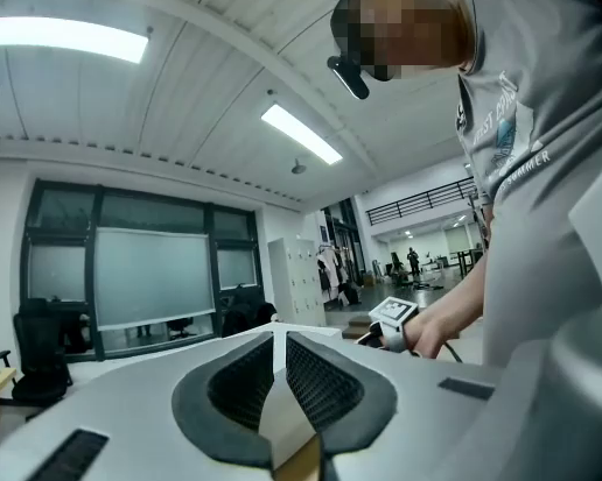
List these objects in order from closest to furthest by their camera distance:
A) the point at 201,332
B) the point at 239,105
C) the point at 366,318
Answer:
the point at 239,105 → the point at 201,332 → the point at 366,318

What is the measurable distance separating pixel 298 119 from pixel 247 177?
5.615 feet

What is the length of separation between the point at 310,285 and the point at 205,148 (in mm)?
2851

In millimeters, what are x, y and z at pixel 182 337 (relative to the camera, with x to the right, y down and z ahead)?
(-1715, 1439, 2044)

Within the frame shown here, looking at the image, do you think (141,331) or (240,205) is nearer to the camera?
(141,331)

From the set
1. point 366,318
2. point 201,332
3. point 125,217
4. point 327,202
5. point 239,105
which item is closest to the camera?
point 239,105

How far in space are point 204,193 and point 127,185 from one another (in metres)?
1.166

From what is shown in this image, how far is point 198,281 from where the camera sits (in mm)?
2441

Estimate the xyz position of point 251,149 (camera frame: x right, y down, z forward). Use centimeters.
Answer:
(-66.8, -128.3, 225.3)

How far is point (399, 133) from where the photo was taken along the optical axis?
2304 millimetres

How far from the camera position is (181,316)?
2.087 m

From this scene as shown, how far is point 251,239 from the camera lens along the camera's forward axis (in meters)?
3.463

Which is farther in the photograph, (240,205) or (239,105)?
(240,205)

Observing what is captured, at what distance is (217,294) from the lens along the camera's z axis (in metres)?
2.532

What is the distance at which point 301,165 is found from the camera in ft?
7.368

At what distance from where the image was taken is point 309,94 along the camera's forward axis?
1379mm

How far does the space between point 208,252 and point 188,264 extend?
39.5 centimetres

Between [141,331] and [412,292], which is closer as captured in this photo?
[141,331]

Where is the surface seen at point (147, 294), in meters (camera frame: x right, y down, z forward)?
(-2.042, 0.721, 1.795)

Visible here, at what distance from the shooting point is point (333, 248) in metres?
4.448

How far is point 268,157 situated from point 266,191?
1030mm

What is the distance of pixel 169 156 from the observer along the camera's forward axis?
6.234ft

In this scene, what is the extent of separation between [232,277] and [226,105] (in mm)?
2562
